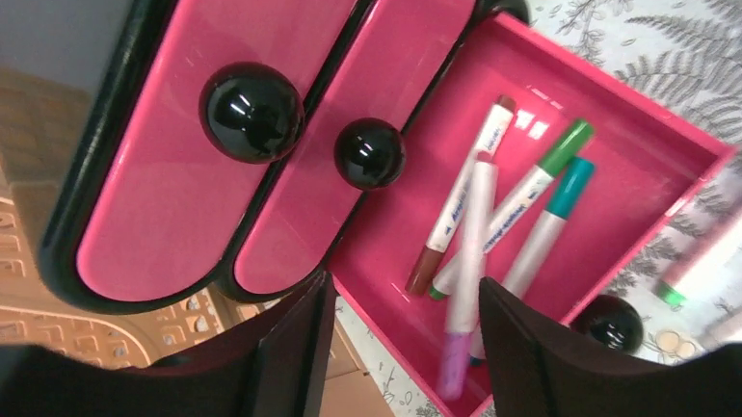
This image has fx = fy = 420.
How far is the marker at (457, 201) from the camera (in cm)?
23.7
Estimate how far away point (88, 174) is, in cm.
12.3
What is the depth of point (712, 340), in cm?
17.9
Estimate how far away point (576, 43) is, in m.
0.224
